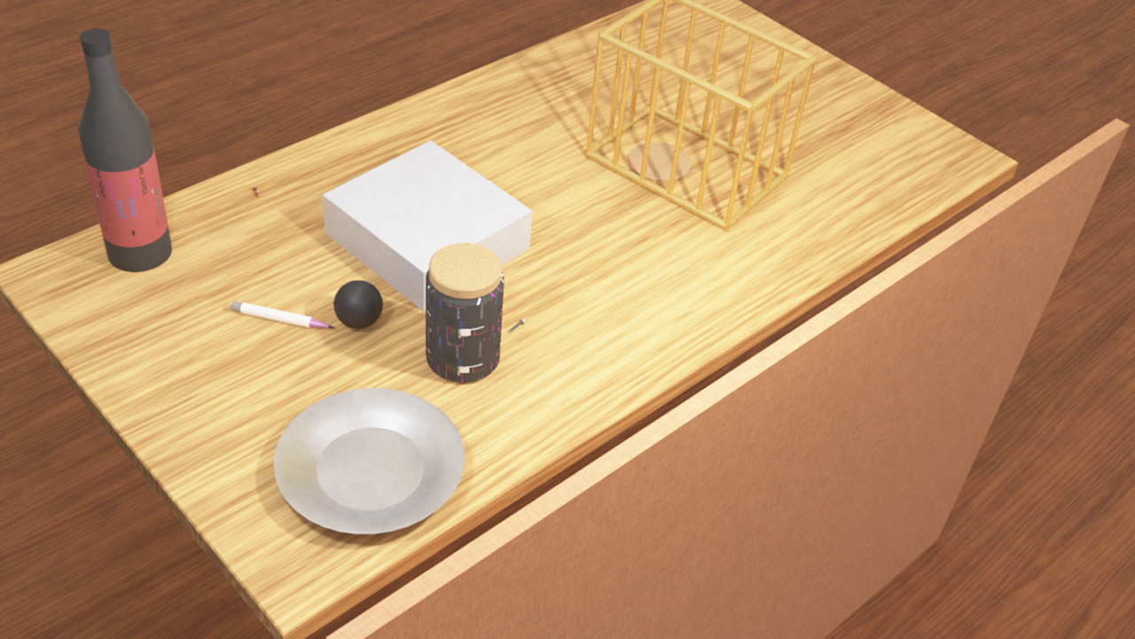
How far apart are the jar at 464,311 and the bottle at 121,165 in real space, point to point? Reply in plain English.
~1.4 feet

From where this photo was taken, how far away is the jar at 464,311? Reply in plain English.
4.4 feet or so.

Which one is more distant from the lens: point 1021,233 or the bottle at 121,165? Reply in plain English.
Point 1021,233, by depth.

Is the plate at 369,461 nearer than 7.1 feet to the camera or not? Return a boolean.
True

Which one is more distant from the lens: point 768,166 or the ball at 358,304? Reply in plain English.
Point 768,166 is further away.

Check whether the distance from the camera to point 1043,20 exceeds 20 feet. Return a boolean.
False

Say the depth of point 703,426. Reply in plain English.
Roughly 4.2 feet.

